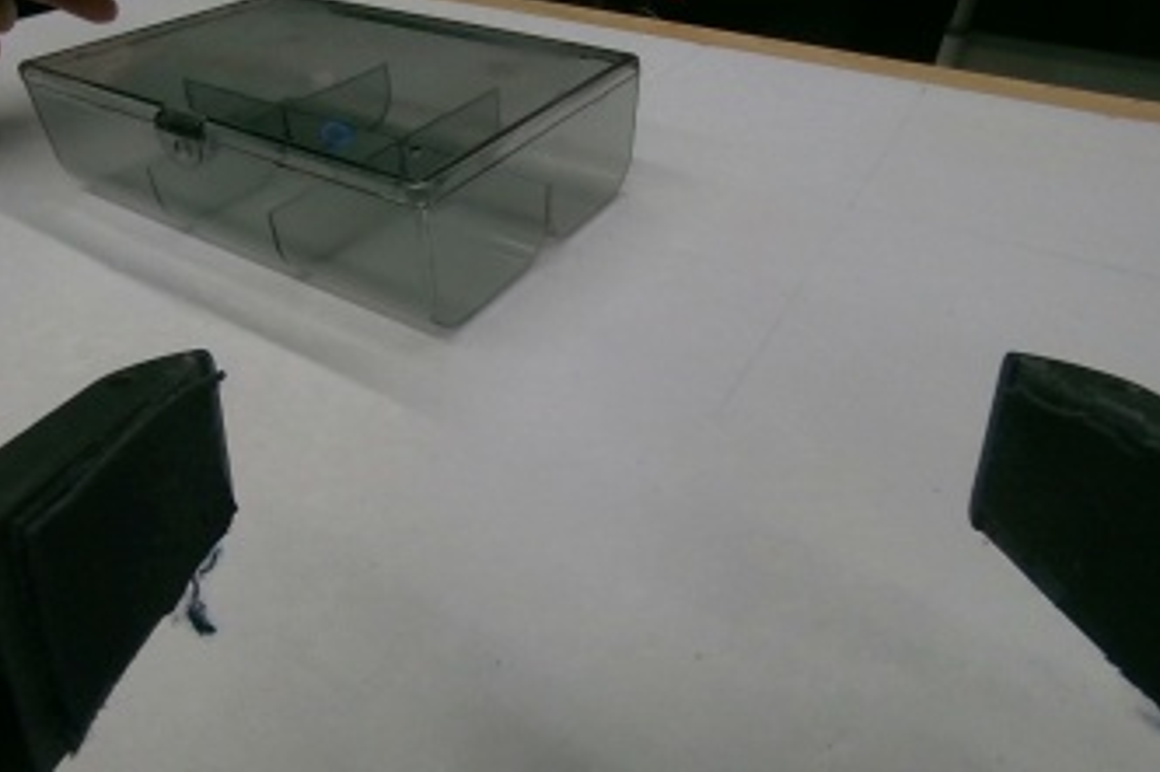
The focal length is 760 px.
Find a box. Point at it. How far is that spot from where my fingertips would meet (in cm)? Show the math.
Where the fingertips would meet: at (596, 396), depth: about 11.2 cm
Box: at (305, 169), depth: about 20.7 cm
Ahead = object depth - fingertip depth = 20.7 - 11.2 = 9.5 cm
Right of the fingertips: about -7.2 cm
Down from the fingertips: about -5.6 cm
Total distance = sqrt(ahead^2 + right^2 + down^2) = sqrt(9.5^2 + (-7.2)^2 + (-5.6)^2) = 13.2 cm
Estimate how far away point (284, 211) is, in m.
0.222
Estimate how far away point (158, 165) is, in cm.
24.8
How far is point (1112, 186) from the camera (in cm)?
29.8
